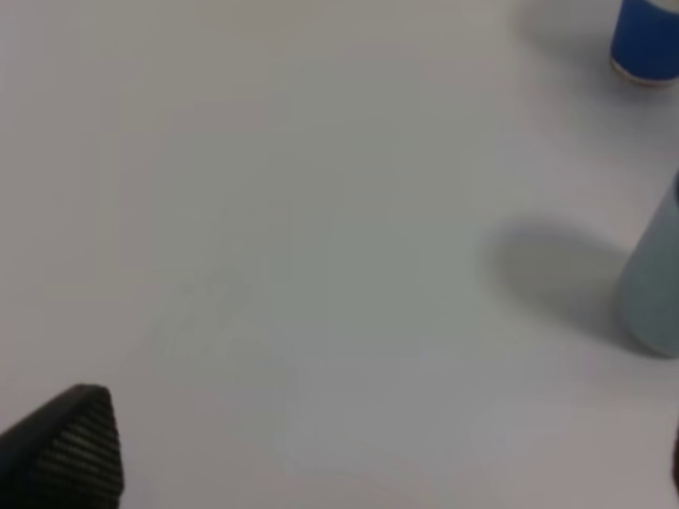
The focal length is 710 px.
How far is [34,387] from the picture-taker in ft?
1.208

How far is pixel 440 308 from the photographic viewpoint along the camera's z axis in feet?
1.317

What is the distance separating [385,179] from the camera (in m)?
0.463

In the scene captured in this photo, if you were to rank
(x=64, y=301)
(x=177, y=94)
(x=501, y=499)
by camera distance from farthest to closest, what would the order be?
(x=177, y=94) > (x=64, y=301) > (x=501, y=499)

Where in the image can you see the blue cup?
(663,35)

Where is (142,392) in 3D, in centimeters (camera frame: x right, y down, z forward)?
(-10.0, 7.0, 36.8)

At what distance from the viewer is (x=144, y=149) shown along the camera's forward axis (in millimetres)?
477

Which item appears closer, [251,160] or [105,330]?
[105,330]

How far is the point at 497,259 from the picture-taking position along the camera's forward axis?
1.392ft

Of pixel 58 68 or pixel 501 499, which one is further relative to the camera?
pixel 58 68

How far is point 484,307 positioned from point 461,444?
8.5 cm

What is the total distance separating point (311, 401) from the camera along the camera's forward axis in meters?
0.365

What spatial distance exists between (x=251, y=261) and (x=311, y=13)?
238 millimetres

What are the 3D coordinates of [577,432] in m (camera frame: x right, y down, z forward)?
(0.118, 0.088, 0.356)

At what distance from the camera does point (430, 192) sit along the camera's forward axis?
45.6 centimetres

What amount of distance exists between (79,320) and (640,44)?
0.394 metres

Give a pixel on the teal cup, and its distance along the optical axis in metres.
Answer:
(677, 278), 0.341 metres

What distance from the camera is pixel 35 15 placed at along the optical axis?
0.557 metres

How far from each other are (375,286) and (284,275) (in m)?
0.054
